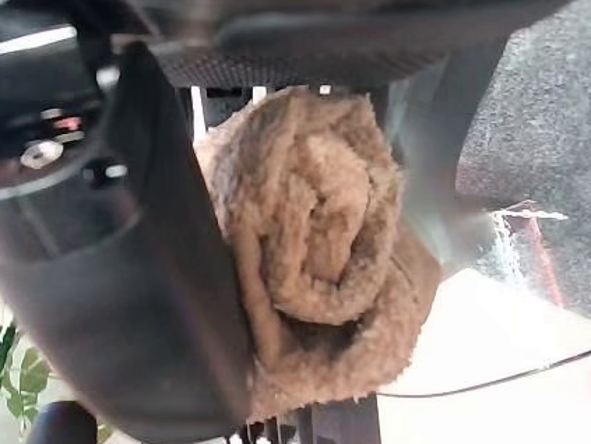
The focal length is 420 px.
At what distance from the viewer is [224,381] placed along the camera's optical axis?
0.082 m

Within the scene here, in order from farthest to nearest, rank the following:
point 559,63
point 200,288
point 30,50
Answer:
1. point 559,63
2. point 200,288
3. point 30,50

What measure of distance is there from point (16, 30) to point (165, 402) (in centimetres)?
6.5

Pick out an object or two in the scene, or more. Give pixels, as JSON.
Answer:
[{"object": "rolled cloth", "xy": [317, 247]}]

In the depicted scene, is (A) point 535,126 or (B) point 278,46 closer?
(B) point 278,46

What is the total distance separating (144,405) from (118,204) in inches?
1.67

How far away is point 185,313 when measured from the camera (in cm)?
6.8

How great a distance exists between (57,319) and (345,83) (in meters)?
0.063

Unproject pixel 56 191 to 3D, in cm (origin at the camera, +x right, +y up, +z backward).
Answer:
(-2.9, 0.4, -4.9)

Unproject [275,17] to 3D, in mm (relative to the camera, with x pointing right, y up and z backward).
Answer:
(-3, 26, -53)

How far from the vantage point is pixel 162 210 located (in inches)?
2.33

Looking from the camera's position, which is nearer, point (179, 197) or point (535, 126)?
point (179, 197)

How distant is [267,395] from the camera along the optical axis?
93mm

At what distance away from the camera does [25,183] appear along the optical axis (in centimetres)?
4.7

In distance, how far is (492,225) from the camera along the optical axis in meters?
0.699

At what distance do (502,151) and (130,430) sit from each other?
683mm

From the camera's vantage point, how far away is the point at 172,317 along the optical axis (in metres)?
0.067

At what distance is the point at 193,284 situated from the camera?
2.68 inches
